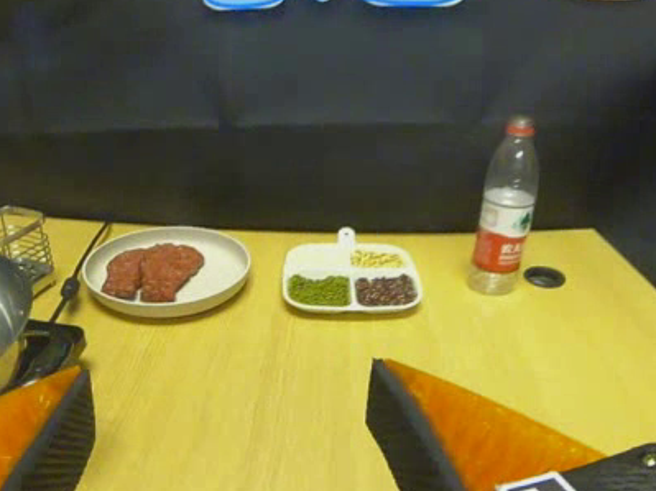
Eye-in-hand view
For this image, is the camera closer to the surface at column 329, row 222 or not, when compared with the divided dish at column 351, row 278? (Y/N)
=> N.
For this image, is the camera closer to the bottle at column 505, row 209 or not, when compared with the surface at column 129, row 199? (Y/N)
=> Y.
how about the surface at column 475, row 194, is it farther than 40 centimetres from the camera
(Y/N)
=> Y.
